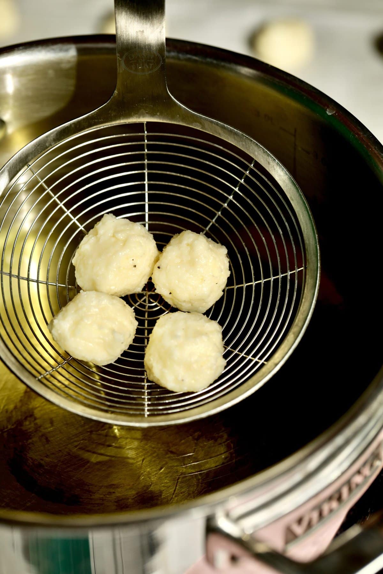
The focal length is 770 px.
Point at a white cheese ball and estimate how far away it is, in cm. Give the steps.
Pixel: (94, 327)
Endpoints: (48, 327), (136, 327)
Span in pixels = 136 - 48 = 88 px
Real span ≈ 3.6 cm
Depth = focal length · real span / span in pixels = 770 · 3.6 / 88 = 31.5 cm
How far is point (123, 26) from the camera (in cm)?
33.4
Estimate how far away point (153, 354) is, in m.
0.319
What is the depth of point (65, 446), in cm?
32.9
